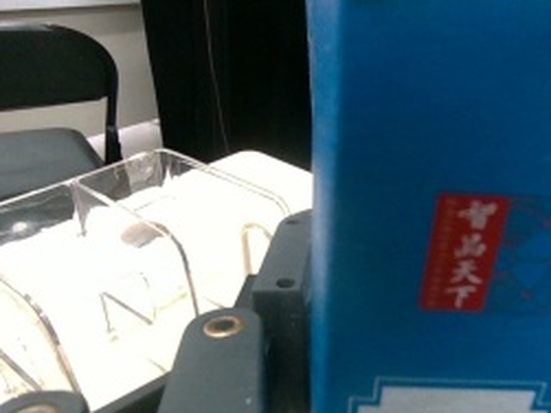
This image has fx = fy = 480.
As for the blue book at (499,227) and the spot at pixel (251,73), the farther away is the spot at pixel (251,73).
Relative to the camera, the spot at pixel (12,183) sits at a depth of 111.6 centimeters.
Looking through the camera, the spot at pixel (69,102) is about 105.7 centimeters away.
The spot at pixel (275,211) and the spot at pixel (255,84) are 118.3 centimeters apart.
